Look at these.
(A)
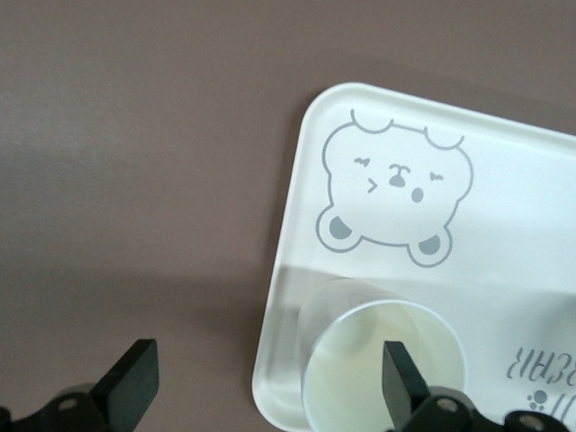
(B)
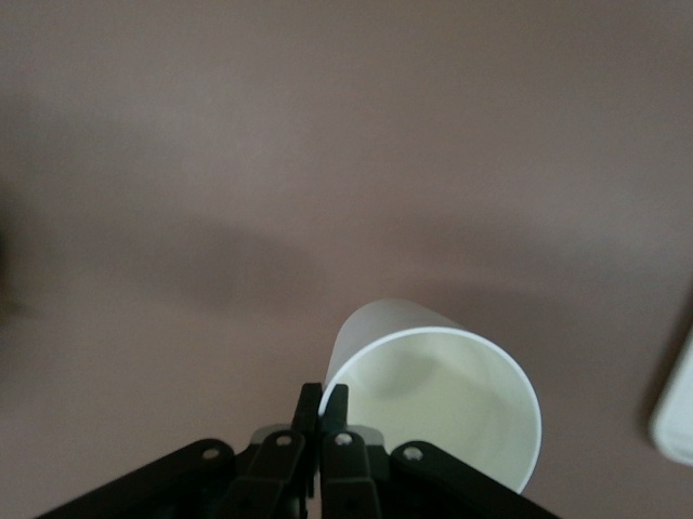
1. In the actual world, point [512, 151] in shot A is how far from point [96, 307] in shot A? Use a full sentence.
Taking depth into account, point [512, 151] in shot A and point [96, 307] in shot A are 11.3 inches apart.
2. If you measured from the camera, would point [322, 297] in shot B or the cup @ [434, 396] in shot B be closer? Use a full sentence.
Of point [322, 297] in shot B and the cup @ [434, 396] in shot B, nearest the camera position is the cup @ [434, 396] in shot B.
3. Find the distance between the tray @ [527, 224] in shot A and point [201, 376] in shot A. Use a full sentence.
The straight-line distance between the tray @ [527, 224] in shot A and point [201, 376] in shot A is 9.5 inches.
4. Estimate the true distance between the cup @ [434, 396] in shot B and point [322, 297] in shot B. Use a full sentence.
A string stretched from the cup @ [434, 396] in shot B to point [322, 297] in shot B would measure 5.9 inches.
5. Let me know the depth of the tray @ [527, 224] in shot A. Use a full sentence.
The distance from the camera to the tray @ [527, 224] in shot A is 10.2 inches.
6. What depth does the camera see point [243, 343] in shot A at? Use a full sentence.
Relative to the camera, point [243, 343] in shot A sits at a depth of 9.7 inches.
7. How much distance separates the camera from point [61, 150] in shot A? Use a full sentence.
Along the camera's viewing axis, point [61, 150] in shot A is 8.8 inches out.
